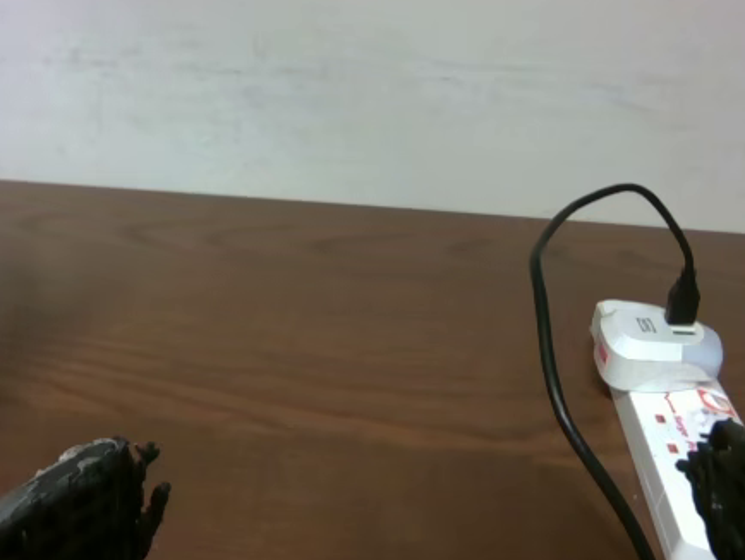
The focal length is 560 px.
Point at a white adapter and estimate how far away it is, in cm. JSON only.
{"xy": [658, 359], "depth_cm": 31.7}
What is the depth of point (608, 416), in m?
0.344
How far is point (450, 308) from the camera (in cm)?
44.9
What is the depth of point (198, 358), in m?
0.387
